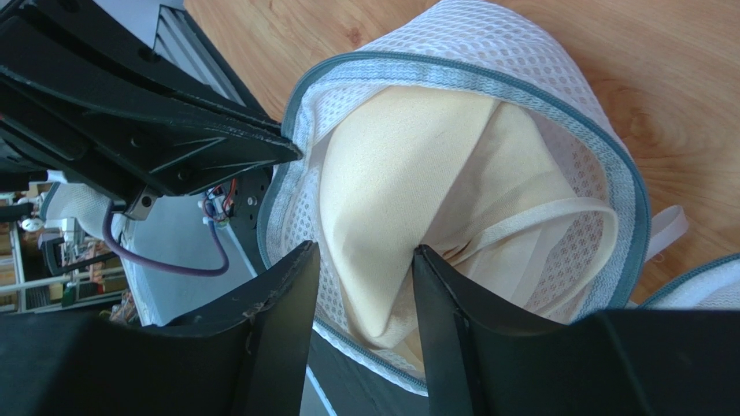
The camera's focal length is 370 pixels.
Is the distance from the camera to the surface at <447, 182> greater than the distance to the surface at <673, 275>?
no

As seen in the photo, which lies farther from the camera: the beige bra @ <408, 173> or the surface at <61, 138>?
the surface at <61, 138>

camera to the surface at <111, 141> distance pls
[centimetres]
17.4 cm

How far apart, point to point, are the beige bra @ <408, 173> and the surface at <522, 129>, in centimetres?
4.3 cm

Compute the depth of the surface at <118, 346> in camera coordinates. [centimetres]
3.8 cm

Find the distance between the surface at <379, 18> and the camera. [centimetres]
26.5 cm

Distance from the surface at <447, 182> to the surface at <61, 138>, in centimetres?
16.7 cm

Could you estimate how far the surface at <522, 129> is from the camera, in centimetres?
13.2 cm

